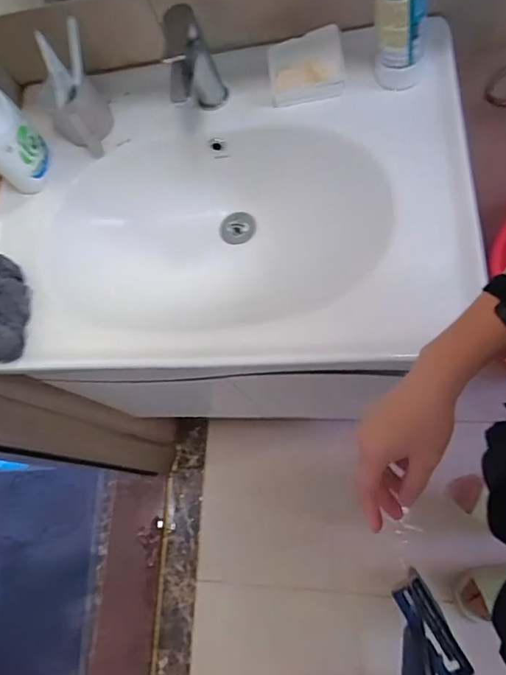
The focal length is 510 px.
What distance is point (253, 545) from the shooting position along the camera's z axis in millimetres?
1302

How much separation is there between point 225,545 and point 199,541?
6.7cm

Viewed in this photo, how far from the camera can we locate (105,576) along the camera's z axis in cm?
134.7

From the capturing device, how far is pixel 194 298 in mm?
843

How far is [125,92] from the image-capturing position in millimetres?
803

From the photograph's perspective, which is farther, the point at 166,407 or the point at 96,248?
the point at 166,407

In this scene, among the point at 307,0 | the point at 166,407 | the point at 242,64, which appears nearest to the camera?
the point at 307,0

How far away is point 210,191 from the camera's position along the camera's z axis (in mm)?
808

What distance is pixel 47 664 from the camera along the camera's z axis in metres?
1.31

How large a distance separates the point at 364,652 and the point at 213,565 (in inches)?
15.12

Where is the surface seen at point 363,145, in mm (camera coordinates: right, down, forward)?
(165, -288, 734)

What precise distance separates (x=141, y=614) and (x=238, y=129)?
119.4cm

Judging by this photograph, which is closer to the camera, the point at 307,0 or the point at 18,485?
the point at 307,0

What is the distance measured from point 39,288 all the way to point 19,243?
71mm

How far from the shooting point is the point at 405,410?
423mm

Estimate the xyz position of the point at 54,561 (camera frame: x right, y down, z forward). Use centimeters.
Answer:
(-51.8, 57.9, 138.3)

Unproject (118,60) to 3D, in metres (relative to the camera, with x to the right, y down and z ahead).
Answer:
(-0.217, -0.447, 0.776)

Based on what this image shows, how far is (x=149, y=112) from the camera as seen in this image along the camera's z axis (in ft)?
2.56

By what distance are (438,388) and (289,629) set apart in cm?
102.7

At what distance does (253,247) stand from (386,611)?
0.87 metres

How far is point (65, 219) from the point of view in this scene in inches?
29.49

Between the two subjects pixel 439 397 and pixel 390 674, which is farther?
pixel 390 674

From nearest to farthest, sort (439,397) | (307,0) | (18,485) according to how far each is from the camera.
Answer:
(439,397)
(307,0)
(18,485)
